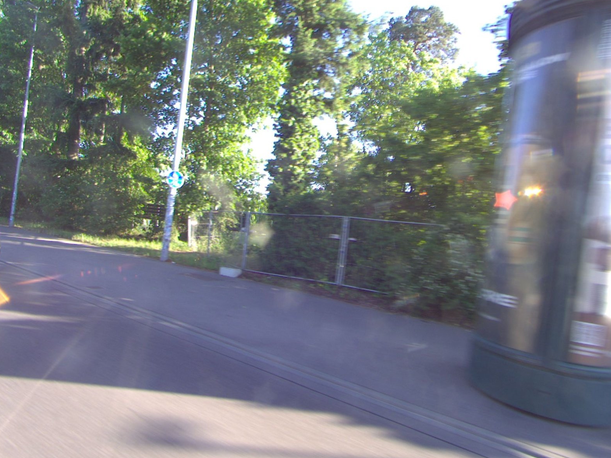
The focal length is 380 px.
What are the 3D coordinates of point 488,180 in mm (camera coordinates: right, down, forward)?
(3617, -928, 7602)

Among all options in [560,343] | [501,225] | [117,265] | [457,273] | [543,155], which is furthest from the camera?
[117,265]

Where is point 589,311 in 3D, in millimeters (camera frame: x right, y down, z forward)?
(2840, 796, 3836)

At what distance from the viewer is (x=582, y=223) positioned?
385 cm

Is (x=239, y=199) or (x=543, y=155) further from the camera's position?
(x=239, y=199)

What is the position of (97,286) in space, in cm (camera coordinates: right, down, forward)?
(-449, 119, 823)

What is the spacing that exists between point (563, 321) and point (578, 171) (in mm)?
1445

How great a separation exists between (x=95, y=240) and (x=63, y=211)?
17.4 ft

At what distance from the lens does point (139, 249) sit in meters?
16.1

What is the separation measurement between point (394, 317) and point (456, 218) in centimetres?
249

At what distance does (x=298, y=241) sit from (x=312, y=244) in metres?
0.46

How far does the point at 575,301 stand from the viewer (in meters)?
3.88

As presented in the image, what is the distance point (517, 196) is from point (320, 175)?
28.8 ft

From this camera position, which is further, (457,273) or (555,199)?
(457,273)

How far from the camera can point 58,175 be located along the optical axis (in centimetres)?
2092

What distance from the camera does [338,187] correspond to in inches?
507

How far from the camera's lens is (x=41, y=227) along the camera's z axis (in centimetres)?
2237

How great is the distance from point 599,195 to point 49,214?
23985 millimetres

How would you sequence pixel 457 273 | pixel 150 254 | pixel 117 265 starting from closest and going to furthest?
pixel 457 273, pixel 117 265, pixel 150 254

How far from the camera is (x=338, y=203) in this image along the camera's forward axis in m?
12.4

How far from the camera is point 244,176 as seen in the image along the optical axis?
21677mm

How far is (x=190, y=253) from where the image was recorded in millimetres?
16542

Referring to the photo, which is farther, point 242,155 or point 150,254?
point 242,155
